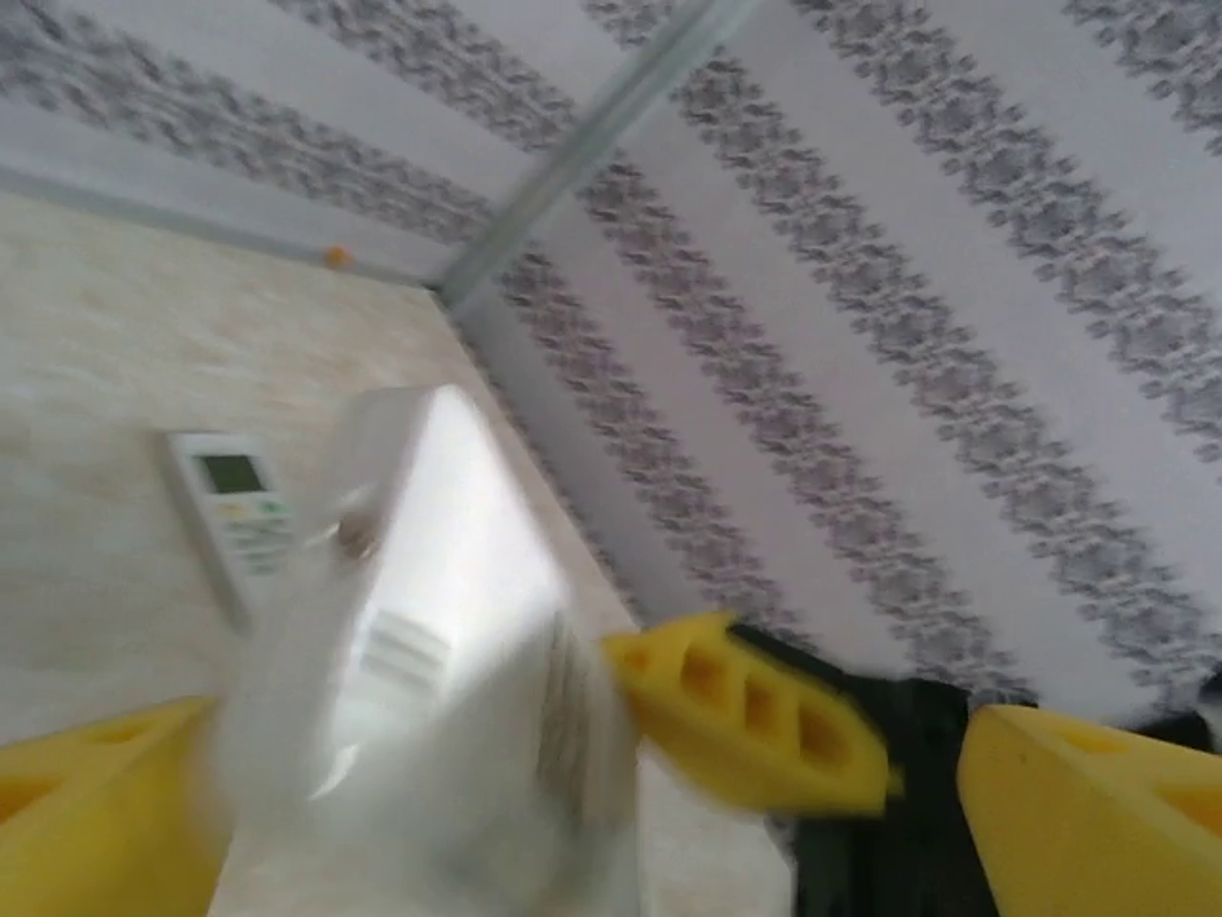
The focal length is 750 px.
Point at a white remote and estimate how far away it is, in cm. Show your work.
Position in the image: (218, 472)
Edges: (194, 536), (282, 496)
Apparent size = √((282 - 194)² + (536 - 496)²) = 97 px
Actual size ≈ 5.5 cm
Depth = focal length × actual size / apparent size = 750 × 5.5 / 97 = 42.5 cm
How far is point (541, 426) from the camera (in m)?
0.83
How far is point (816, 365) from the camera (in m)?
0.69
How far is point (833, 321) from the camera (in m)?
0.68
